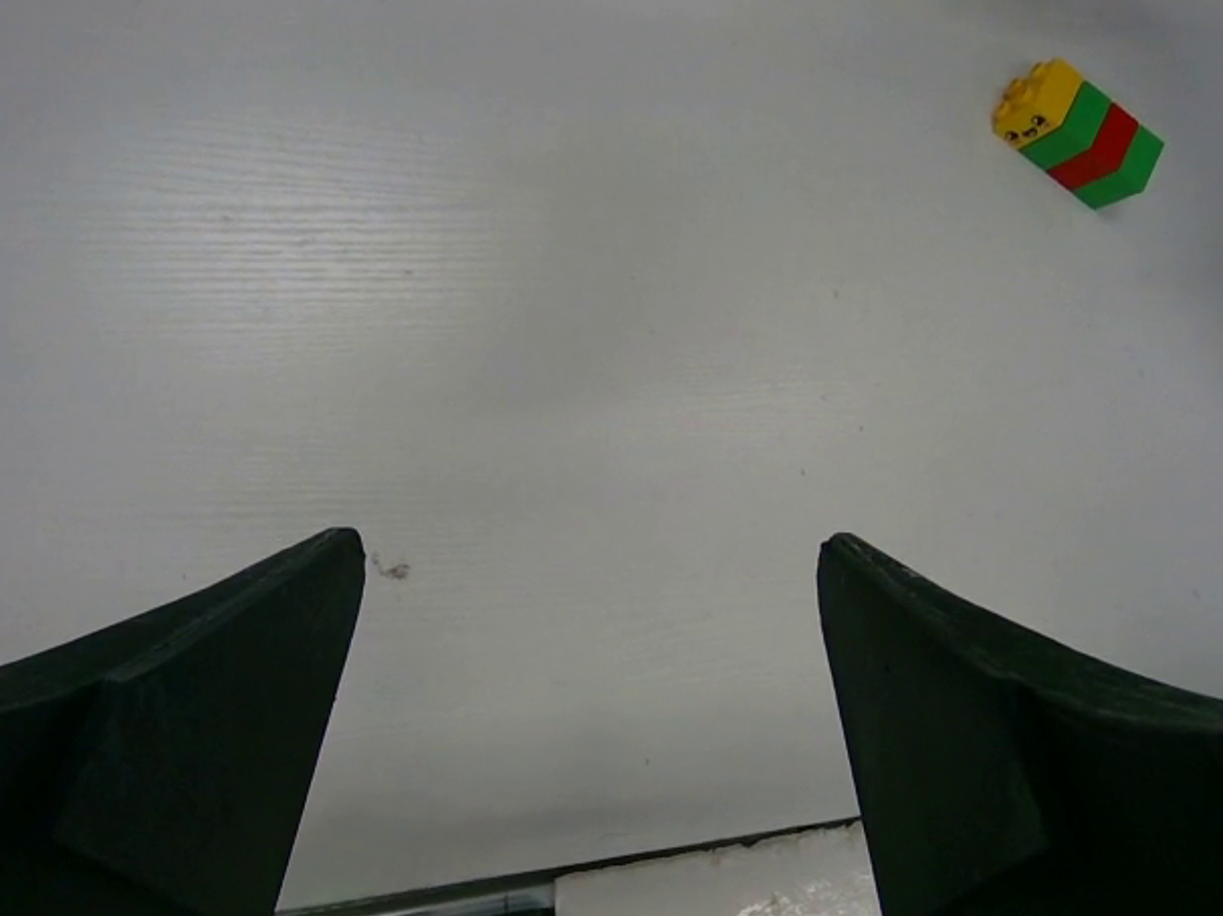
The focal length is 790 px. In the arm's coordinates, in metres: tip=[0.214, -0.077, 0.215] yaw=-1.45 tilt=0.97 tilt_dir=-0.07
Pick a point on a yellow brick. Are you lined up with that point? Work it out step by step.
Yellow brick: pixel (1036, 101)
Spot straight below the gripper: (479, 522)
Error right in the image: about 0.272 m
Error up in the image: about 0.212 m
Image right, in the arm's axes = (cos(yaw), sin(yaw)) = (cos(-1.45), sin(-1.45)) = (0.121, -0.993)
Image up, in the arm's axes = (-sin(yaw), cos(yaw)) = (0.993, 0.121)
Move = error right * image right + error up * image up = 0.272 * (0.121, -0.993) + 0.212 * (0.993, 0.121) = (0.243, -0.244) m
Goal = tip + move = (0.214, -0.077) + (0.243, -0.244) = (0.457, -0.321) m
Length of the move = sqrt(0.243^2 + (-0.244)^2) = 0.344 m
Lined up (within 0.02 m)? 0.344 >= 0.02, so no
